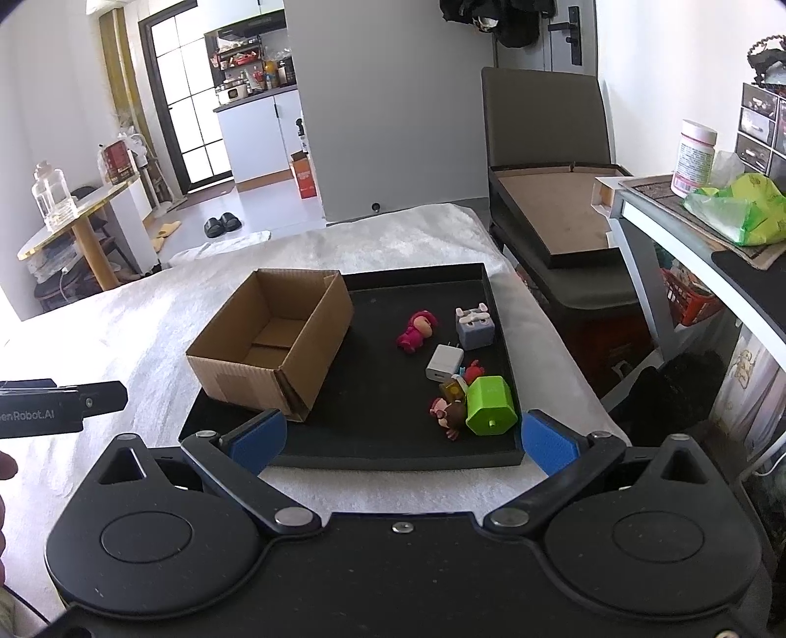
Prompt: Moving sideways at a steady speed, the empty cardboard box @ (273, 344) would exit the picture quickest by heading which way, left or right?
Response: left

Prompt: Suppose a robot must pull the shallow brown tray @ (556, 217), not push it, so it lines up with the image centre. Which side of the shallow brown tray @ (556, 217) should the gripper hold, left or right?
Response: left

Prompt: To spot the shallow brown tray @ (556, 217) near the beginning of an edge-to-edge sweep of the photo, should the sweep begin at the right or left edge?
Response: right

